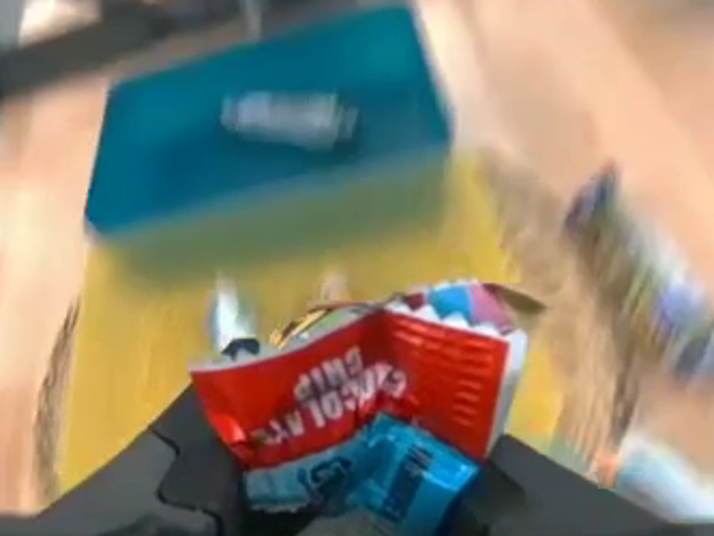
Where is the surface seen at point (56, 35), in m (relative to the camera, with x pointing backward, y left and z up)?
(-0.722, 0.332, 0.260)

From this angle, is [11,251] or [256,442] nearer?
[256,442]

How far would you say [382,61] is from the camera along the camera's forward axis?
0.574 meters

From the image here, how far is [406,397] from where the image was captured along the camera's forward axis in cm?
8.0

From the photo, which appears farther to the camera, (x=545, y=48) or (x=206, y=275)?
(x=545, y=48)

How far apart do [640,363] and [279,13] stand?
450 mm

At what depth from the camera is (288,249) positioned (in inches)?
18.85

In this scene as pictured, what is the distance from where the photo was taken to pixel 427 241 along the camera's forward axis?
0.479 metres

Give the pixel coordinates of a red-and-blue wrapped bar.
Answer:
(378, 404)

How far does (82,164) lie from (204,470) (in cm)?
61.8

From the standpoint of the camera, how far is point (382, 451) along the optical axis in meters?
0.074

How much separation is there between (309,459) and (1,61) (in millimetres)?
795

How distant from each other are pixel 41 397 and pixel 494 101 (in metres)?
0.404

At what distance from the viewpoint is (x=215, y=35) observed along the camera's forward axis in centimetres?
67.3

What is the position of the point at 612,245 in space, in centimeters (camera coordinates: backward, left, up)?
(-43.8, -14.7, 1.4)

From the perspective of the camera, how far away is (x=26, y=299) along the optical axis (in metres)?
0.539

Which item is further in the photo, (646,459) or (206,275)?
(206,275)

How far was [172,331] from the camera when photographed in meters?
0.475
